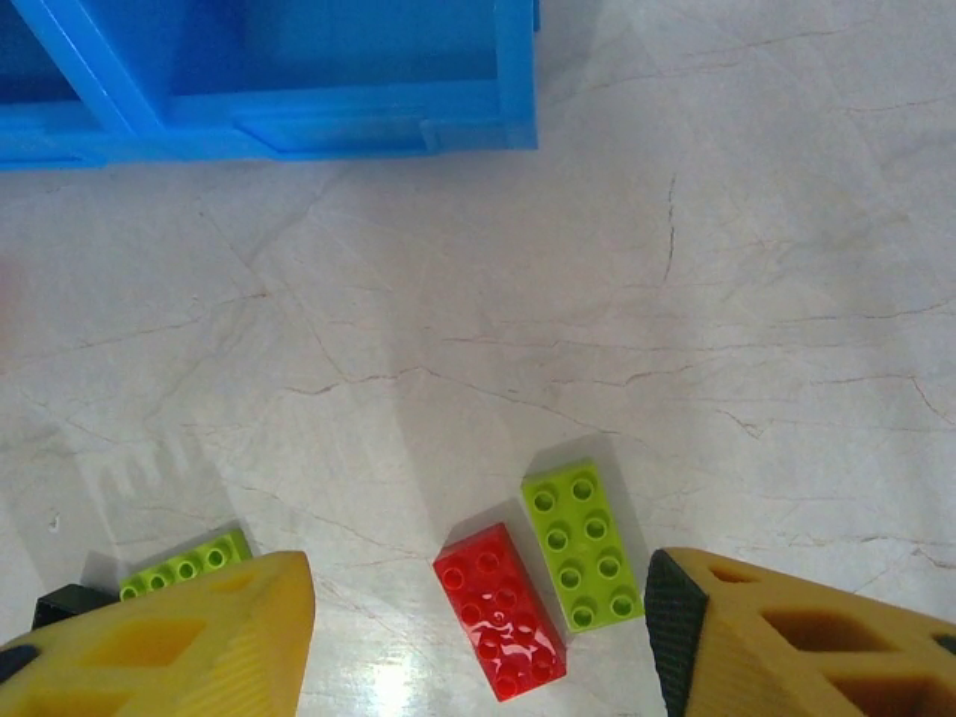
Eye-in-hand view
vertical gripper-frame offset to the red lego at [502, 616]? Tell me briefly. Shift 0.128 metres down to line up.
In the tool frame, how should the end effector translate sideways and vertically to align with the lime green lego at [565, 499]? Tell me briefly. It's 0.036 metres right and 0.083 metres down.
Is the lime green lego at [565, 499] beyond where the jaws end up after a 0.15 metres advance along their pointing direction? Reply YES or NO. NO
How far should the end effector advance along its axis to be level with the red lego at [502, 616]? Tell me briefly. Estimated 0.101 metres.
